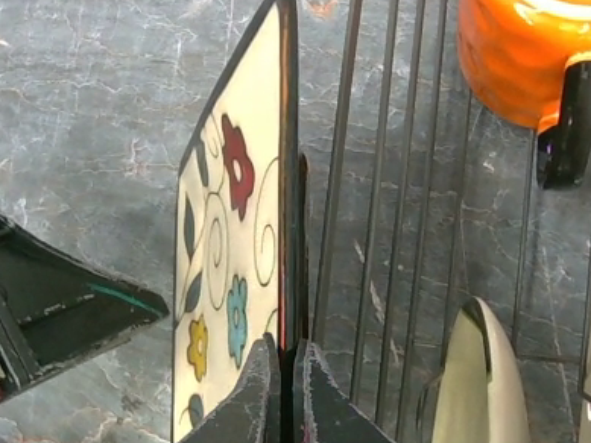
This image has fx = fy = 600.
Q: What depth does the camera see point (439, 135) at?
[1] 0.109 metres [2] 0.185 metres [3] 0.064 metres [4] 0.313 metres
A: 4
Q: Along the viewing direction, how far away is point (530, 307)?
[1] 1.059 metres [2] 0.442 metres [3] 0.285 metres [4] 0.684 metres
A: 3
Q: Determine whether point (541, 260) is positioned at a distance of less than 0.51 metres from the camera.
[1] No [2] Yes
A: 2
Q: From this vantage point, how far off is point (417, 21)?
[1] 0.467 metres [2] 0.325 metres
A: 2
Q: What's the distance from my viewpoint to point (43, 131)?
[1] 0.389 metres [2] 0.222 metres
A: 1
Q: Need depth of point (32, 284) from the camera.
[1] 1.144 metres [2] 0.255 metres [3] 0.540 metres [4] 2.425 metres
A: 2
